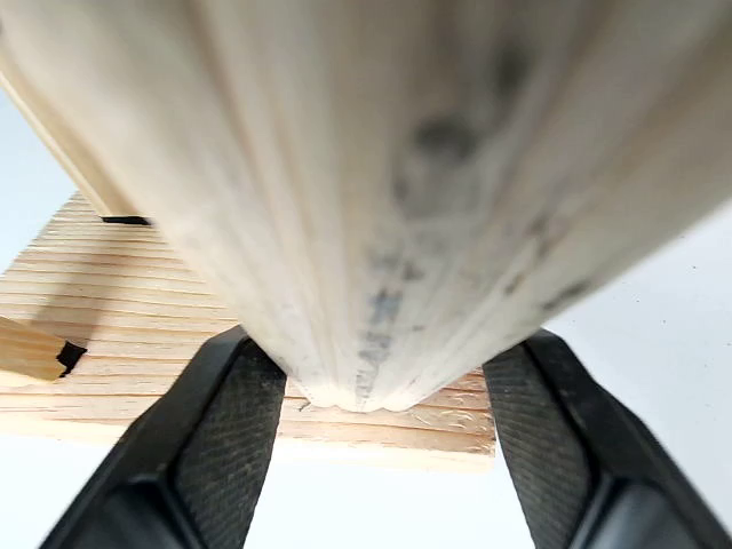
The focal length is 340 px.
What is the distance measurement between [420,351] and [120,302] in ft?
0.438

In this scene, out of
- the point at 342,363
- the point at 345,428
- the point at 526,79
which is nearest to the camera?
the point at 526,79

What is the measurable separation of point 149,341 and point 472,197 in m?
0.132

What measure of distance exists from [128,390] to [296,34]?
5.01 inches

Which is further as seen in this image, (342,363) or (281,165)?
(342,363)

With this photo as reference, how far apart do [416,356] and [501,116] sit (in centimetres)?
4.1

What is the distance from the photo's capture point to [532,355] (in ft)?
0.224

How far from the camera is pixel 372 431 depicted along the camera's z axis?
102 mm

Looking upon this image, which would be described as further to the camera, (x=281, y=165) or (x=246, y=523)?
(x=246, y=523)

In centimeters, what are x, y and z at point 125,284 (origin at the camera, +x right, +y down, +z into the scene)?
(-10.4, -0.5, 14.4)

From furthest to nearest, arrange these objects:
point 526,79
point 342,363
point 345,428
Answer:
point 345,428
point 342,363
point 526,79

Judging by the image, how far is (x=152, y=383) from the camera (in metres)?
0.117

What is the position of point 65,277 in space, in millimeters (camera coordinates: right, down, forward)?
(-130, -8, 145)

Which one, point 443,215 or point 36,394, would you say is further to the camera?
point 36,394

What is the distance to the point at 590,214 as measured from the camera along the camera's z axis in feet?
0.133

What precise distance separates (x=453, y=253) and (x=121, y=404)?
0.124 m

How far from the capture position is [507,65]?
0.099 feet

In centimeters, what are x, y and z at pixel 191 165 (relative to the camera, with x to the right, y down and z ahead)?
(-2.0, -1.4, 3.7)

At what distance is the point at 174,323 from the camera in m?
0.132

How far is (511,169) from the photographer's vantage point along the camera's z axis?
0.036 meters

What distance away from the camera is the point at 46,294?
13.8cm

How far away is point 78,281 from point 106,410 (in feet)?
0.210

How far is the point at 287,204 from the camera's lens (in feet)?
0.126
